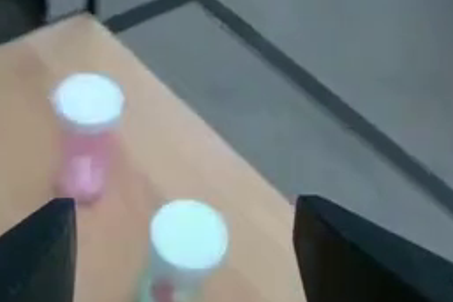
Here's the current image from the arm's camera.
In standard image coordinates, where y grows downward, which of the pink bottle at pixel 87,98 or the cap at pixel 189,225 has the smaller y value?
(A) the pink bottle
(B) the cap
A
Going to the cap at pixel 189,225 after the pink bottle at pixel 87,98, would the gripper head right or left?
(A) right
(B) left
A
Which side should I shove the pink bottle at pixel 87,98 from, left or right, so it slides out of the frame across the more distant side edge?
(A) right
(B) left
B
